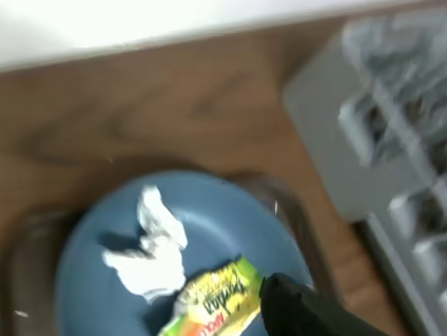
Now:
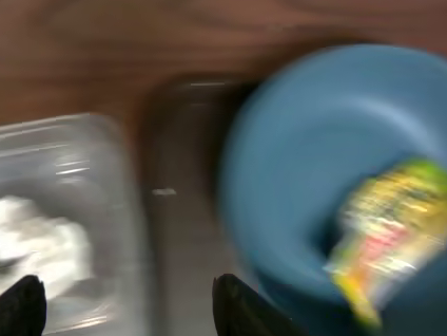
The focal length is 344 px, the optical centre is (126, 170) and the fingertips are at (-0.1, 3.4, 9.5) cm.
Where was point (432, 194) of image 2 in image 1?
[243, 287]
